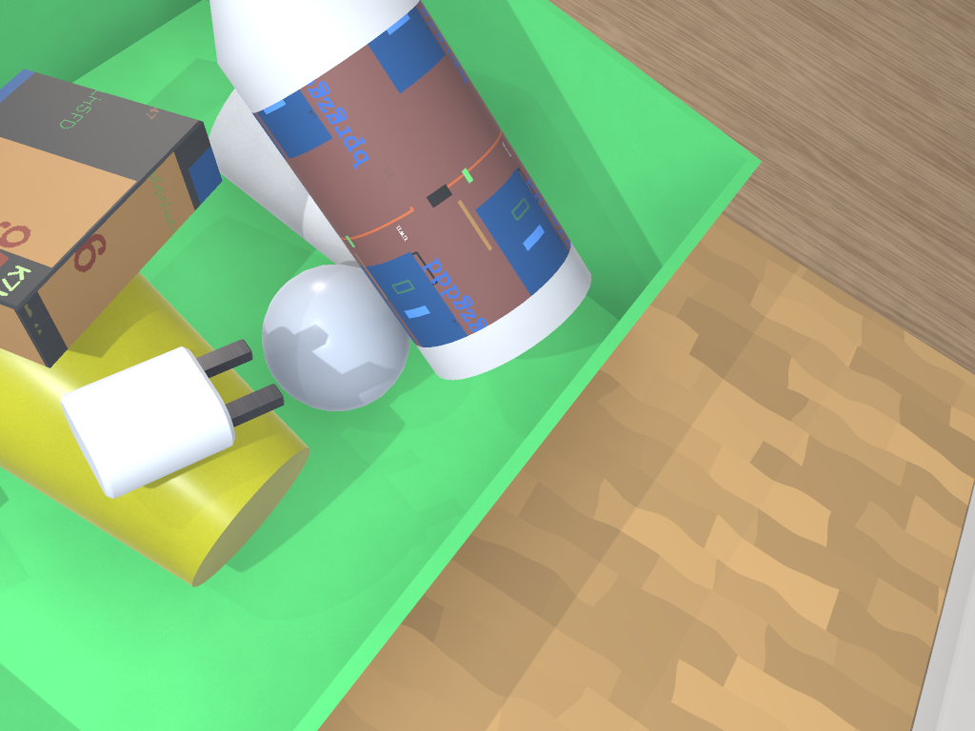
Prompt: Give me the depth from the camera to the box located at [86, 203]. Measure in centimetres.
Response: 34.7 cm

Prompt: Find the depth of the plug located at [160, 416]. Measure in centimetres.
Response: 34.5 cm

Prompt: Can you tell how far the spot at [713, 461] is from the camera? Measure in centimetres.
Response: 53.0 cm

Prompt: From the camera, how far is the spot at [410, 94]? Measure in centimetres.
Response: 37.8 cm

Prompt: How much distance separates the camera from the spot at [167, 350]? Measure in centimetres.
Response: 38.1 cm

